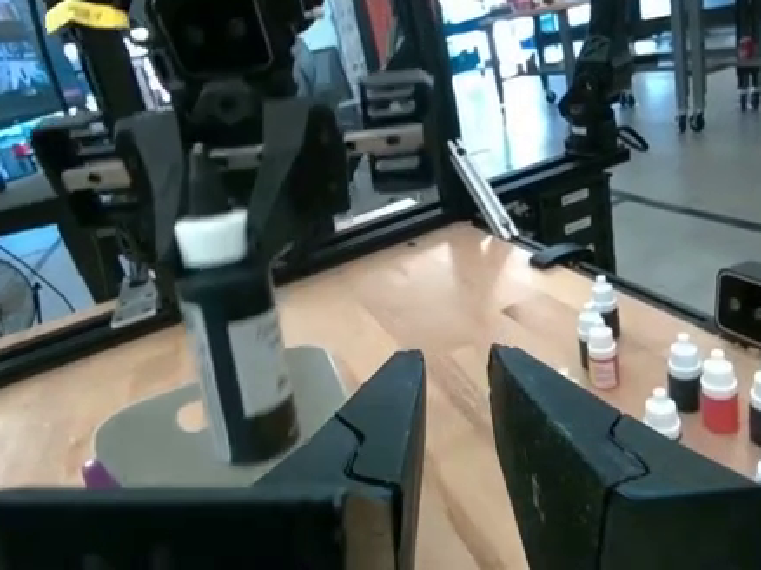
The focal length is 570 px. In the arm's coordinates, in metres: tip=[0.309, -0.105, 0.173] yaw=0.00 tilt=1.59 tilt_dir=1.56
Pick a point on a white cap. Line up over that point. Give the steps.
White cap: pixel (211, 237)
Where the gripper would land: below the image
Offset right in the image ≈ -0.074 m
Offset up in the image ≈ 0.090 m
Image right, in the arm's axes = (cos(yaw), sin(yaw)) = (cos(0.00), sin(0.00)) = (1.000, 0.000)
Image up, in the arm's axes = (-sin(yaw), cos(yaw)) = (0.000, 1.000)
Move = offset right × image right + offset up × image up = -0.074 × (1.000, 0.000) + 0.090 × (0.000, 1.000) = (-0.074, 0.090) m
New position = tip + move = (0.309, -0.105) + (-0.074, 0.090) = (0.235, -0.015) m
Length of the move = √((-0.074)² + 0.090²) = 0.117 m
Lined up already (within 0.02 m)? 0.117 ≥ 0.02, so no
